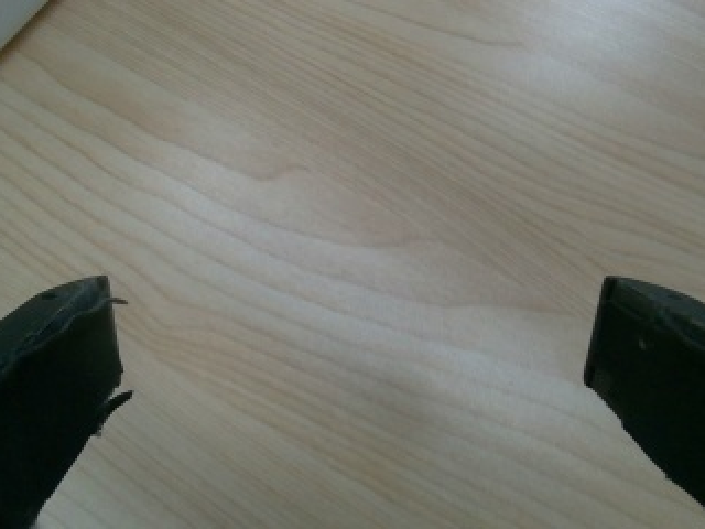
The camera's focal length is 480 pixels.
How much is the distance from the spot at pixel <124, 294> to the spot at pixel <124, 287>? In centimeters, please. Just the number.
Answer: 0.2
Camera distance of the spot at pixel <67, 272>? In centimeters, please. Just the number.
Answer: 15.7
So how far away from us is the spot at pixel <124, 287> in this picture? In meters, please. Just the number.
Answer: 0.158
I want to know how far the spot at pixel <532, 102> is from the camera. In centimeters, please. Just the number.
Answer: 19.6
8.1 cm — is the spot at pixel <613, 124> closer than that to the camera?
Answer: Nope
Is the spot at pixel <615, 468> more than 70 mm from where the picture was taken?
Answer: Yep
